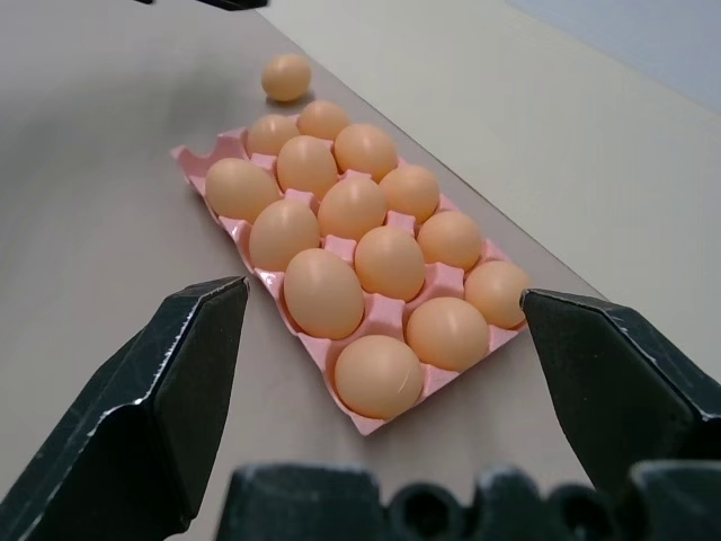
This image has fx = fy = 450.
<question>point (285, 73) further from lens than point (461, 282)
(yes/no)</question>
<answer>yes</answer>
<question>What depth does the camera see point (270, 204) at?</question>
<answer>roughly 28.1 cm</answer>
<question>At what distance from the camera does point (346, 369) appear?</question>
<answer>roughly 21.2 cm</answer>
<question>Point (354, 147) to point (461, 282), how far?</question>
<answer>roughly 12.5 cm</answer>
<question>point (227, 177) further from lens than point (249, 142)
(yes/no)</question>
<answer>no</answer>
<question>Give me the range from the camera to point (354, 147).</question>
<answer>roughly 31.2 cm</answer>
